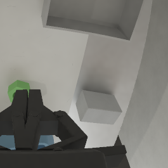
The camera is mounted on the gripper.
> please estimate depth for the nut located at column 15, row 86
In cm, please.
Looks like 25.6 cm.
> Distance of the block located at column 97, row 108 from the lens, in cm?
Around 28.4 cm.
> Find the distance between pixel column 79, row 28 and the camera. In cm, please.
The depth is 20.4 cm.
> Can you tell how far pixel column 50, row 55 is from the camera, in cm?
I'd estimate 25.6 cm.
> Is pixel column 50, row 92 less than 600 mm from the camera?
yep
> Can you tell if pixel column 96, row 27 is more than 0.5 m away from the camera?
nope
